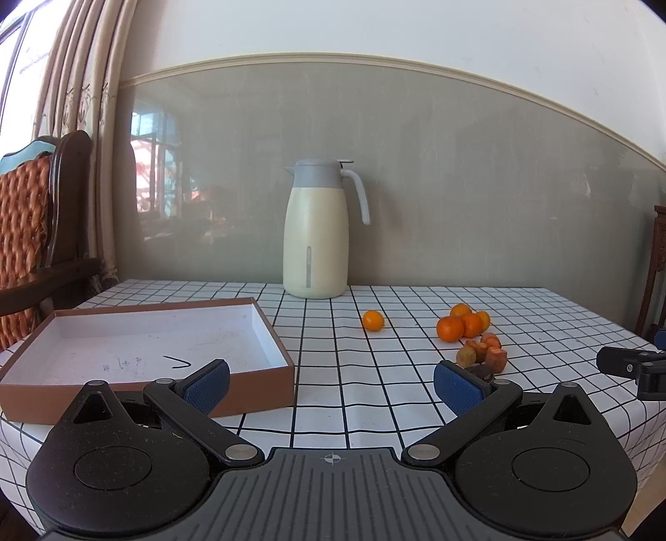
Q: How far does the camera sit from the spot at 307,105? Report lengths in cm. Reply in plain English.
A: It's roughly 64.3 cm from the lens.
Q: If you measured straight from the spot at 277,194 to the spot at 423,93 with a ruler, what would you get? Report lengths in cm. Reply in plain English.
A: Roughly 44.3 cm in a straight line.
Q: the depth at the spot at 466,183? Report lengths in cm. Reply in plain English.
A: Looks like 70.2 cm.
